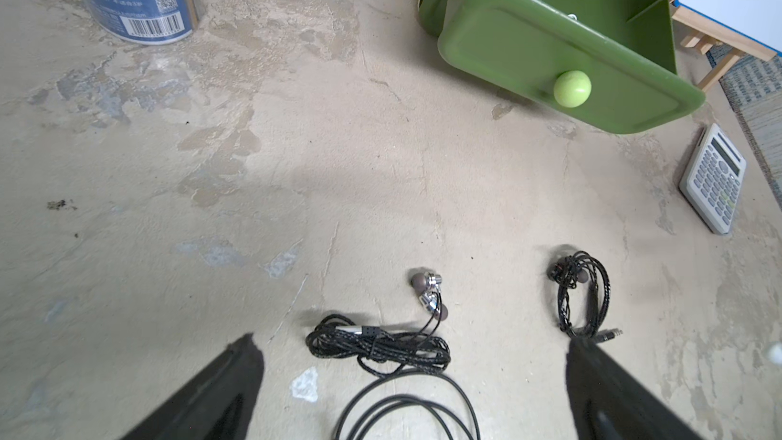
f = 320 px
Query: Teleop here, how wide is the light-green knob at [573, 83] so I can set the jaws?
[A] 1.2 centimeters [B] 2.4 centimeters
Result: [B]
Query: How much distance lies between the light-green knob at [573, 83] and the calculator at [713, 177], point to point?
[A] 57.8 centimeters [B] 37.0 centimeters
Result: [B]
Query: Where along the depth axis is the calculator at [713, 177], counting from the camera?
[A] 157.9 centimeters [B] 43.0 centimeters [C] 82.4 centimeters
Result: [B]
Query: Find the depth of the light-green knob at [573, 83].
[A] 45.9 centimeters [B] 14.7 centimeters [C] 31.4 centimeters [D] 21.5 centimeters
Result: [D]
